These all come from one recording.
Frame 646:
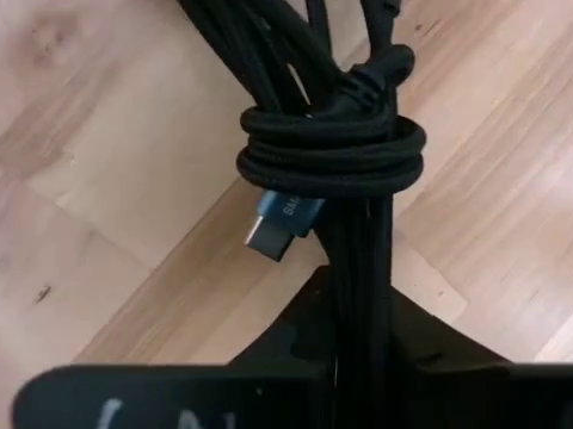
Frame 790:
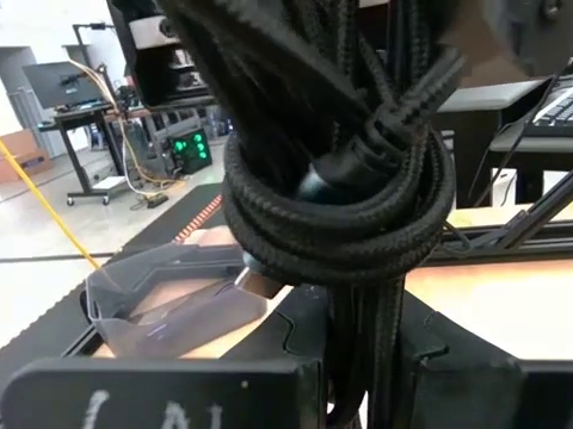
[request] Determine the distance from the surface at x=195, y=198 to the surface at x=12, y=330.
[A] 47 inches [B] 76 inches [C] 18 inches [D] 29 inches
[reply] [B]
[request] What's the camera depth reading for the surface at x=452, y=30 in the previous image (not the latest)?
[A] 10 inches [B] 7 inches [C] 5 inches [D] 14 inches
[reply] [C]
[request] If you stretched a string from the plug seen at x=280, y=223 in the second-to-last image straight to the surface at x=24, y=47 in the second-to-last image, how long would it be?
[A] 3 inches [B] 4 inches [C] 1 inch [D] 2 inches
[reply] [A]
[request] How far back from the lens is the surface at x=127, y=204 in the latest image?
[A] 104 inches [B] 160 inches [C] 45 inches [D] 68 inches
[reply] [B]
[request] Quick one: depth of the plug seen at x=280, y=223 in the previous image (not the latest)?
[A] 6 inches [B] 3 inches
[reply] [B]
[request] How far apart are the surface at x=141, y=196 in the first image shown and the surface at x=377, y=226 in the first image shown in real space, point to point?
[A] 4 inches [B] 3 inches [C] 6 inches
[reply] [B]
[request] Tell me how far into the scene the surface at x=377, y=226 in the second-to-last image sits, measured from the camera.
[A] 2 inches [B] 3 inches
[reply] [B]
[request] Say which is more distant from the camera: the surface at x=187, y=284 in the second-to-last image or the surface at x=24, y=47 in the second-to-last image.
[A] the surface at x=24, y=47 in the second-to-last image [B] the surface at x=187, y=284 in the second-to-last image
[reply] [B]
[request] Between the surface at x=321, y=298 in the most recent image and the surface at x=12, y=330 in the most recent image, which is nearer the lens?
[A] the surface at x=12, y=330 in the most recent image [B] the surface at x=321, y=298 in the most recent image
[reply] [B]
